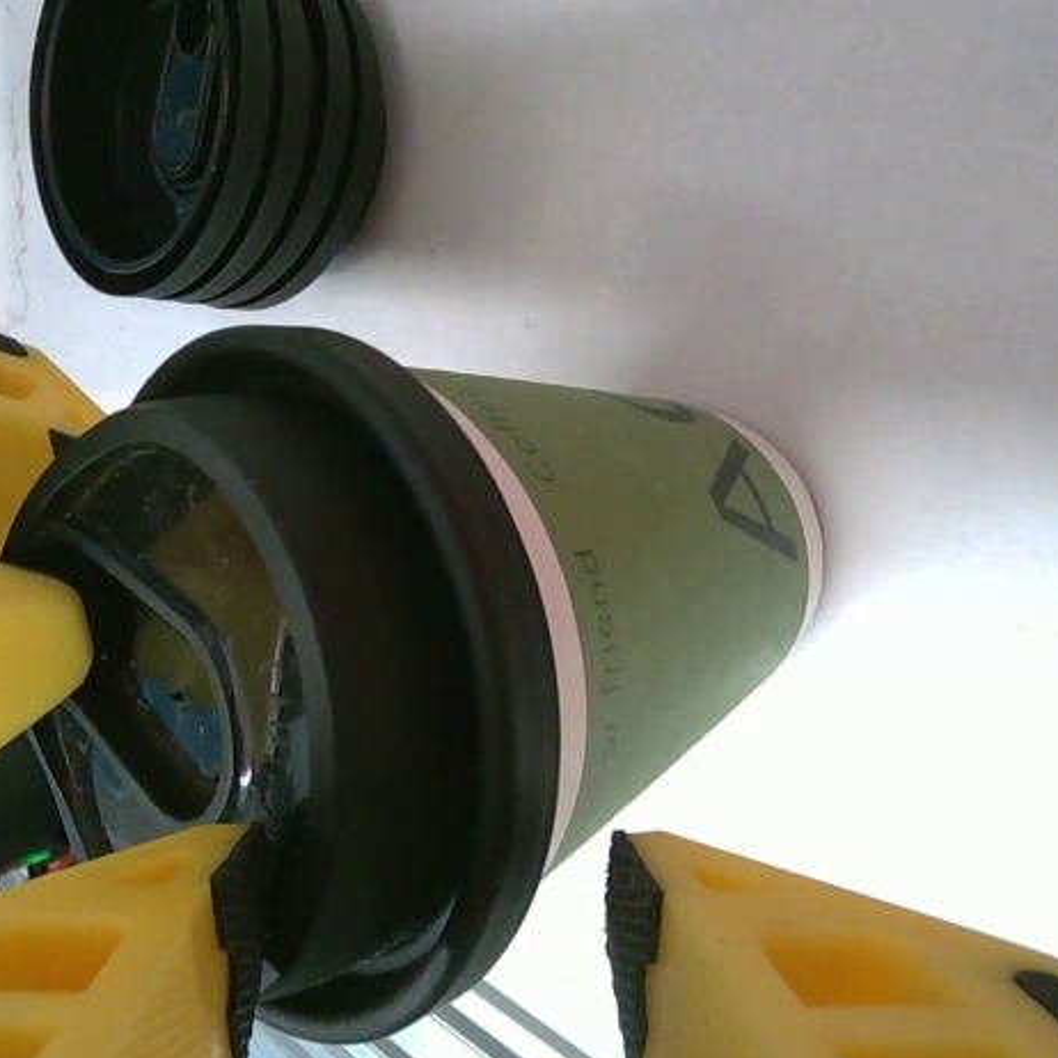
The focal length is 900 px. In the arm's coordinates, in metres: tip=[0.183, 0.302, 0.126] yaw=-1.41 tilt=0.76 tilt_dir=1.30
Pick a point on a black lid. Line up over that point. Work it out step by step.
Black lid: pixel (250, 166)
Going straight down, the gripper lands at: (439, 871)
Offset right in the image ≈ -0.109 m
Offset up in the image ≈ 0.098 m
Image right, in the arm's axes = (cos(yaw), sin(yaw)) = (cos(-1.41), sin(-1.41)) = (0.160, -0.987)
Image up, in the arm's axes = (-sin(yaw), cos(yaw)) = (0.987, 0.160)
Move = offset right * image right + offset up * image up = -0.109 * (0.160, -0.987) + 0.098 * (0.987, 0.160) = (0.079, 0.123) m
Goal = tip + move = (0.183, 0.302) + (0.079, 0.123) = (0.262, 0.425) m
Distance to move = sqrt(0.079^2 + 0.123^2) = 0.146 m
Lined up before the move (within 0.02 m)? 0.146 >= 0.02, so no
